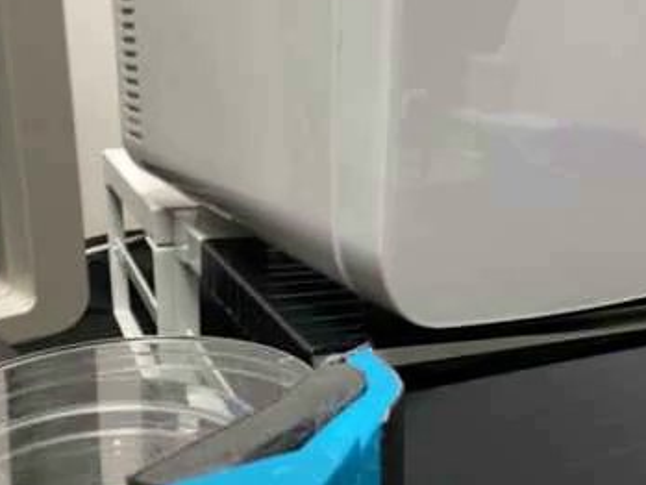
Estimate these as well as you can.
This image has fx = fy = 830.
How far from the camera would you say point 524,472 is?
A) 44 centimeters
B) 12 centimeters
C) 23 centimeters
C
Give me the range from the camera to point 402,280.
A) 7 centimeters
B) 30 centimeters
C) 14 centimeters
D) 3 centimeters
B
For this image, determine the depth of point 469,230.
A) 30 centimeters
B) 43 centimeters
A
